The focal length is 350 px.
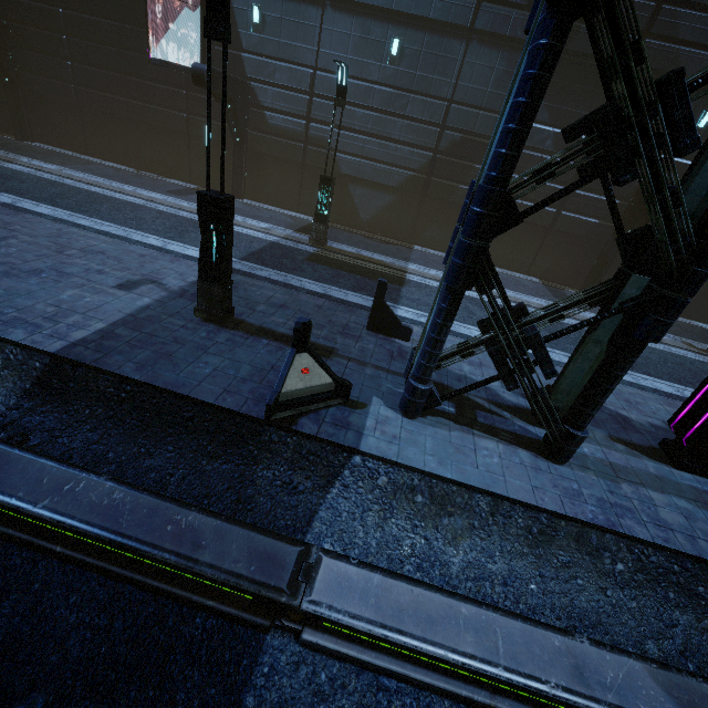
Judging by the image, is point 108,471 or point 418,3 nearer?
point 108,471

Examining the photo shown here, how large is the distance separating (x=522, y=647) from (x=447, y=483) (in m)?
1.92

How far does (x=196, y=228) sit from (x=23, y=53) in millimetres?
15301

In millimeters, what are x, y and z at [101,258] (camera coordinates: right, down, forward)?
(-6309, -2388, 8836)

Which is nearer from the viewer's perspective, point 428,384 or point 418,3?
point 428,384

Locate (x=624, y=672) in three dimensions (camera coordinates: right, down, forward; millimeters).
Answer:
(2923, 3438, 3826)

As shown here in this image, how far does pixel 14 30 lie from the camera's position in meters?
16.8

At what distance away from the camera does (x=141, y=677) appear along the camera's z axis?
352cm

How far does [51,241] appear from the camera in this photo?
9.03 meters

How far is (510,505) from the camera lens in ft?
16.9

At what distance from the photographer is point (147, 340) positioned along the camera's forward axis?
6402 mm

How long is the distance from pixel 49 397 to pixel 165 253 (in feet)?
18.5

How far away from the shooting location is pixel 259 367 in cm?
642

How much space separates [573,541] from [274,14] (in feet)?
67.0

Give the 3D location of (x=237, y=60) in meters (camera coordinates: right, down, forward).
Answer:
(-5.13, -12.92, 15.57)

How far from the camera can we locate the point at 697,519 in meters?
5.54

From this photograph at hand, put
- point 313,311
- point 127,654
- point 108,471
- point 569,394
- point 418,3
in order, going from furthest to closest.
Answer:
1. point 418,3
2. point 313,311
3. point 569,394
4. point 108,471
5. point 127,654

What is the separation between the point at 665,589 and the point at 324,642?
15.7ft

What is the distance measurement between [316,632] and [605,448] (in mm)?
5907

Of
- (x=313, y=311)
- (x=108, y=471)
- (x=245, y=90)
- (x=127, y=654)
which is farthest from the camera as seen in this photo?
(x=245, y=90)

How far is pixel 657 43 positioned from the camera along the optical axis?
1277 centimetres

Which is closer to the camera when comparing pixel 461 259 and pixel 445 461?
pixel 461 259

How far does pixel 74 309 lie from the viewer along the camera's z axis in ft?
22.1
